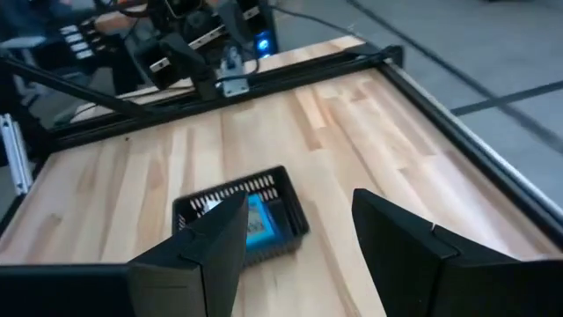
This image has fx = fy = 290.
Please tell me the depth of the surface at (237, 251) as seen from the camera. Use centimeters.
I'd estimate 8.9 cm.
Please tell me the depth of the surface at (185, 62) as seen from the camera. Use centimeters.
I'd estimate 36.9 cm.
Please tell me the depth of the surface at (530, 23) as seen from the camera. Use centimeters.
I'd estimate 233.8 cm.
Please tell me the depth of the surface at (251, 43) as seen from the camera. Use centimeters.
I'd estimate 42.4 cm.
